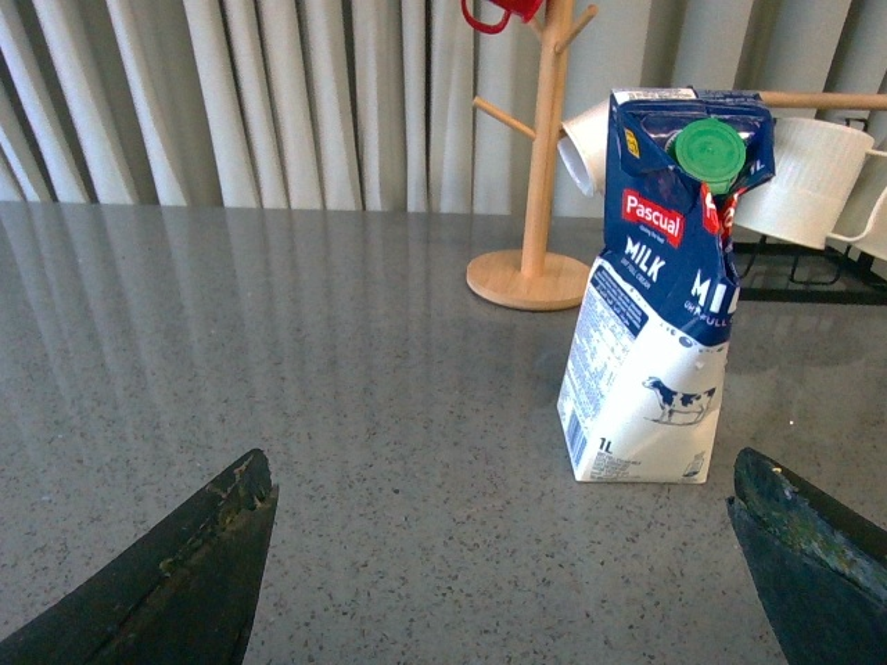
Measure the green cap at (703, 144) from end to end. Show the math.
Physical size ≈ 2.9 cm
Edge pixels: (684, 129), (738, 172)
Apparent size = sqrt((738 - 684)^2 + (172 - 129)^2) = 69 px
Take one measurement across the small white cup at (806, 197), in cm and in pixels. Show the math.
Physical size ≈ 9.7 cm
Edge pixels: (795, 243), (826, 122)
Apparent size = sqrt((826 - 795)^2 + (243 - 122)^2) = 125 px
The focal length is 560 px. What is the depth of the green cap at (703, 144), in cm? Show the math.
Depth = focal length * physical size / apparent size = 560 * 2.9 / 69 = 23.5 cm
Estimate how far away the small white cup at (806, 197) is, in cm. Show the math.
Depth = focal length * physical size / apparent size = 560 * 9.7 / 125 = 43.5 cm
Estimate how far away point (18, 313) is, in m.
0.46
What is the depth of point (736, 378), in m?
0.41
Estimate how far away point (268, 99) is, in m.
0.68
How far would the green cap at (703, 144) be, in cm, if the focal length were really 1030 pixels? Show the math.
Depth = focal length * physical size / apparent size = 1030 * 2.9 / 69 = 43.3 cm
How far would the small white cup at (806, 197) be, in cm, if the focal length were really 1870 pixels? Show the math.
Depth = focal length * physical size / apparent size = 1870 * 9.7 / 125 = 145.1 cm
